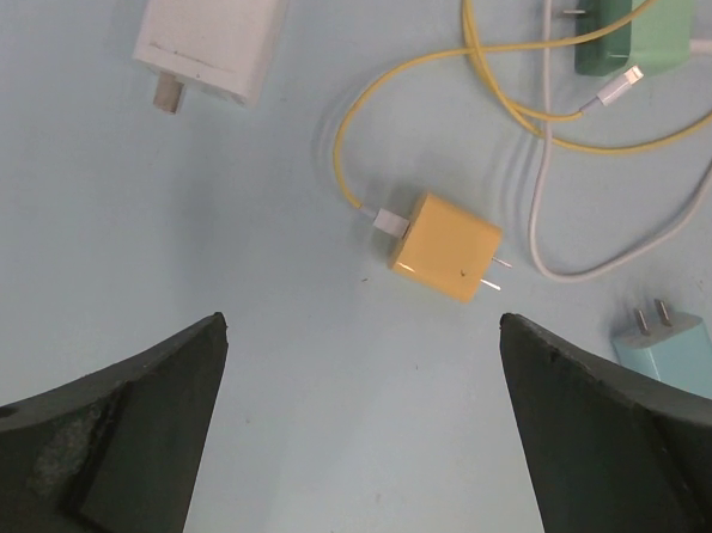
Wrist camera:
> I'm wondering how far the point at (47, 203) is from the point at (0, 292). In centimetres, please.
About 5.2 centimetres
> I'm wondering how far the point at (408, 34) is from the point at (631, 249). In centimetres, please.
About 16.7 centimetres
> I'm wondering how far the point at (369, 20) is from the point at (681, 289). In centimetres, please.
About 22.5 centimetres
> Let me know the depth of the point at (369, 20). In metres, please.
About 0.236 metres
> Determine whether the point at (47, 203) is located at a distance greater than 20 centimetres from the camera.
Yes
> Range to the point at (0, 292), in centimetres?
About 24.3 centimetres
